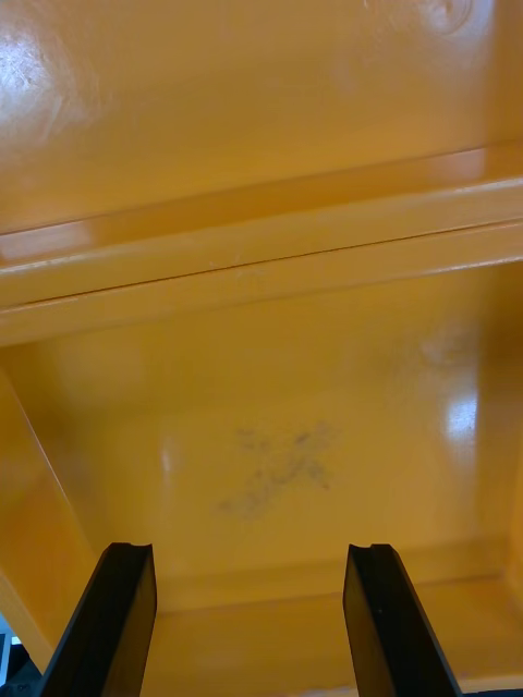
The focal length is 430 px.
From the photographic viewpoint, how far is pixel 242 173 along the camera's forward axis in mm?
198

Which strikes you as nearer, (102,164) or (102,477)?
(102,164)

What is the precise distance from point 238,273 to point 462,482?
0.228 m

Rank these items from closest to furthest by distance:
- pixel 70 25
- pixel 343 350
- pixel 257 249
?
1. pixel 257 249
2. pixel 70 25
3. pixel 343 350

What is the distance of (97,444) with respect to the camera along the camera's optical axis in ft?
0.871

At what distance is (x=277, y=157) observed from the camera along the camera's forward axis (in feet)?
0.641

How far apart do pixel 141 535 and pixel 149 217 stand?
222mm

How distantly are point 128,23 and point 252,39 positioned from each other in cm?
5.1

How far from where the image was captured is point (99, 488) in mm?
281

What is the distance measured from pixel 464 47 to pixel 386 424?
192 mm

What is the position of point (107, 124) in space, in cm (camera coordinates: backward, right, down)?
(-18.9, -6.4, -9.9)

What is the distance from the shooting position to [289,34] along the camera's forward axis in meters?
0.175

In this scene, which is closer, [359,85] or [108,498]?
[359,85]

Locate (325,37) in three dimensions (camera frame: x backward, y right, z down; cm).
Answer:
(-17.6, 3.0, -12.9)

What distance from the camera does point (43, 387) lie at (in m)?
0.247

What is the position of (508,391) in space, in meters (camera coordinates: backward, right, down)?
(-0.255, 0.153, 0.026)

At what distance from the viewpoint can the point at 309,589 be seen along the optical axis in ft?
1.076

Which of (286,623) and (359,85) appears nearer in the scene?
(359,85)

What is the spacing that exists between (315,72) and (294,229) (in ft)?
0.278

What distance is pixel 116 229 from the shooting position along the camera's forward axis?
175 millimetres

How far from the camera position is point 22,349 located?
23.6 centimetres

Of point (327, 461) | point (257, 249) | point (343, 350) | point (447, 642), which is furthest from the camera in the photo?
point (447, 642)

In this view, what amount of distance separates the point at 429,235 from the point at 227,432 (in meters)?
0.165
